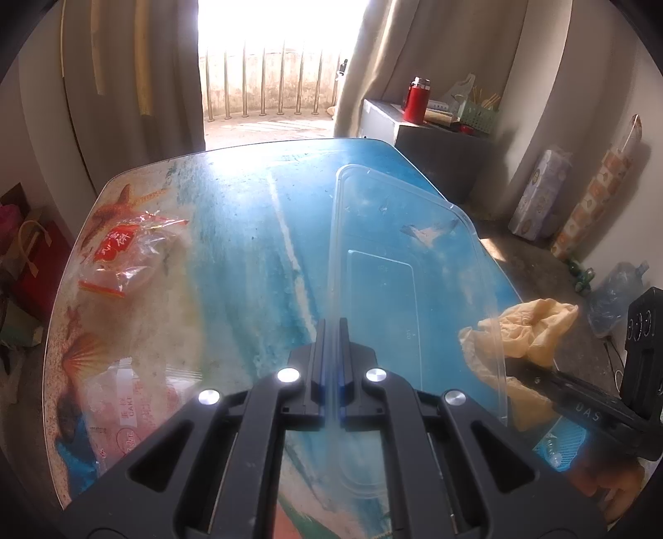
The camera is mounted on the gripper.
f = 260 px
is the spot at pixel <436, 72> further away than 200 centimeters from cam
No
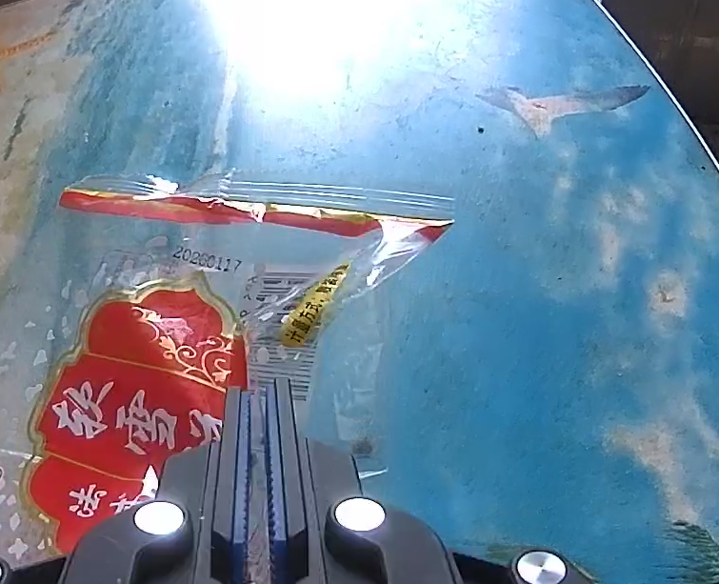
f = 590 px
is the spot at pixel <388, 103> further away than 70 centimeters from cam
No
